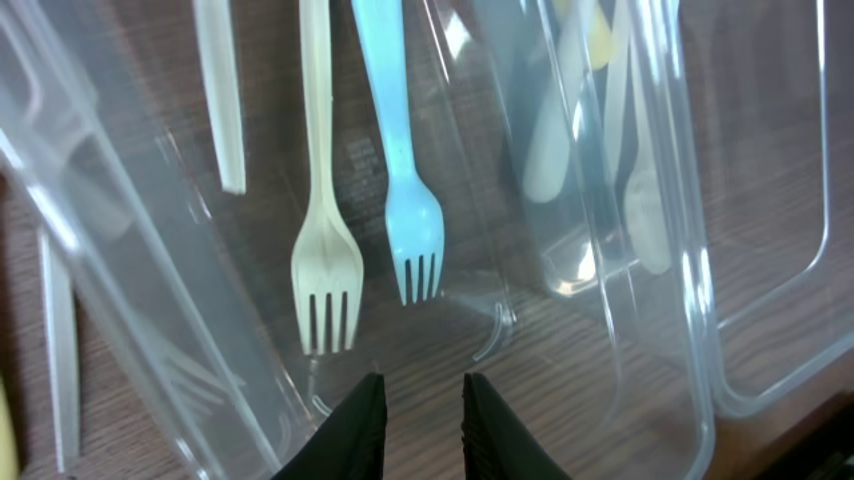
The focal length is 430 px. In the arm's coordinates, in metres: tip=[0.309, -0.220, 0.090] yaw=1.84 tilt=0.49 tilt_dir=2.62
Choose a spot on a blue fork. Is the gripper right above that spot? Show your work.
Blue fork: at (414, 211)
Spot straight below the gripper: (350, 301)
Error right in the image ~ 0.029 m
Error up in the image ~ 0.036 m
Image right, in the arm's axes = (cos(yaw), sin(yaw)) = (cos(1.84), sin(1.84)) = (-0.266, 0.964)
Image up, in the arm's axes = (-sin(yaw), cos(yaw)) = (-0.964, -0.266)
Move = error right * image right + error up * image up = 0.029 * (-0.266, 0.964) + 0.036 * (-0.964, -0.266) = (-0.042, 0.018) m
Goal = tip + move = (0.309, -0.220) + (-0.042, 0.018) = (0.267, -0.202) m
Distance to move = sqrt((-0.042)**2 + 0.018**2) = 0.046 m
Lined up (within 0.02 m)? 0.046 >= 0.02, so no
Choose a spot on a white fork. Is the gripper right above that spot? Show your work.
White fork: at (327, 268)
Spot straight below the gripper: (350, 301)
Error right in the image ~ -0.008 m
Error up in the image ~ 0.015 m
Image right, in the arm's axes = (cos(yaw), sin(yaw)) = (cos(1.84), sin(1.84)) = (-0.266, 0.964)
Image up, in the arm's axes = (-sin(yaw), cos(yaw)) = (-0.964, -0.266)
Move = error right * image right + error up * image up = -0.008 * (-0.266, 0.964) + 0.015 * (-0.964, -0.266) = (-0.012, -0.012) m
Goal = tip + move = (0.309, -0.220) + (-0.012, -0.012) = (0.297, -0.232) m
Distance to move = sqrt((-0.012)**2 + (-0.012)**2) = 0.017 m
Lined up (within 0.02 m)? 0.017 < 0.02, so yes
